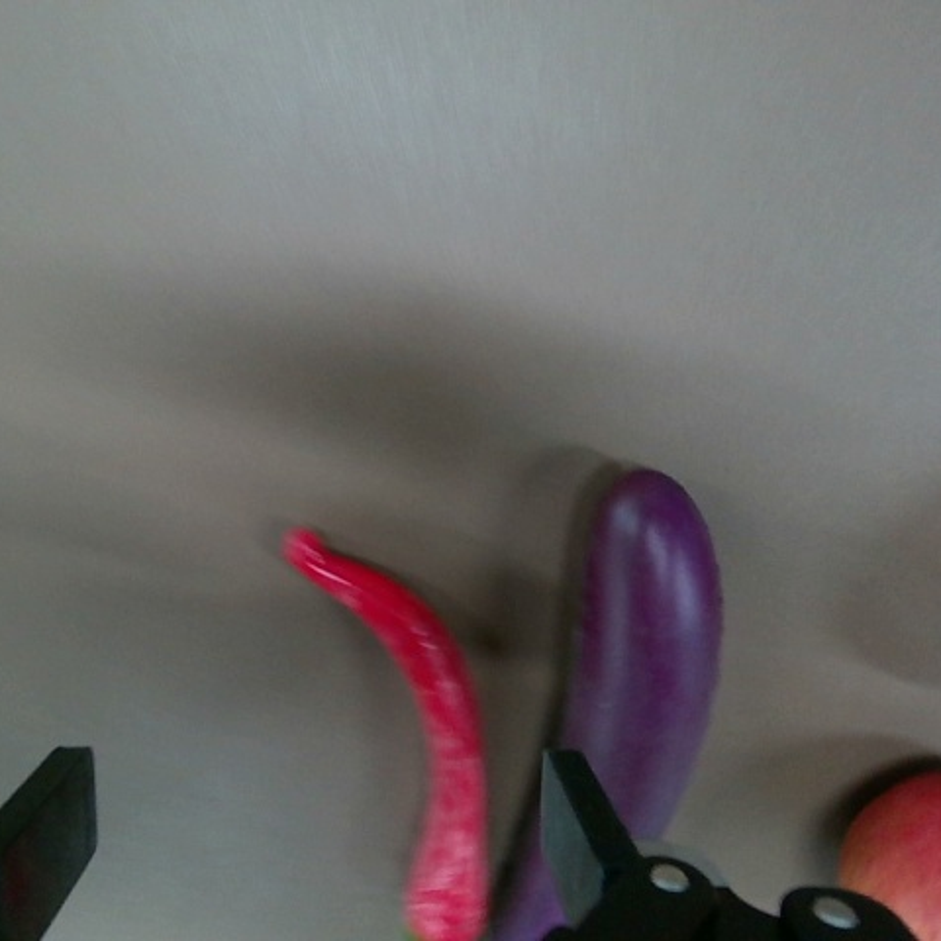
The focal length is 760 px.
Taking the long slim glossy purple eggplant seen at 651,612 as the fixed target, in which direction, right or left, must the red chili seen at 447,891 travel within the frame?
A: right B: left
A
Assess: does a 1 inch forward motion of the gripper leave the fingertips short of the long slim glossy purple eggplant seen at 651,612?
A: No B: Yes
B
Using the red chili seen at 447,891 as the anchor, which vertical direction in the image is the long slim glossy purple eggplant seen at 651,612? Select up or down.
A: up B: down
A
